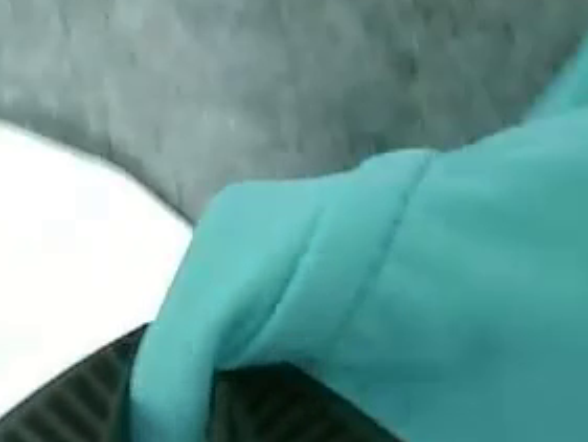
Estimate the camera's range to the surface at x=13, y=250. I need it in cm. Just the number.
21.6

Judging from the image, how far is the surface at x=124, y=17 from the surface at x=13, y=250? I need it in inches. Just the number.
2.4

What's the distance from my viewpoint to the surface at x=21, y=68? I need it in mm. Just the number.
225

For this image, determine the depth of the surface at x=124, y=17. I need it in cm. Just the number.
22.1

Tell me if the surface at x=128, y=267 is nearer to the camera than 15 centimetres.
No

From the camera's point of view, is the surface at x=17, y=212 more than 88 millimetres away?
Yes

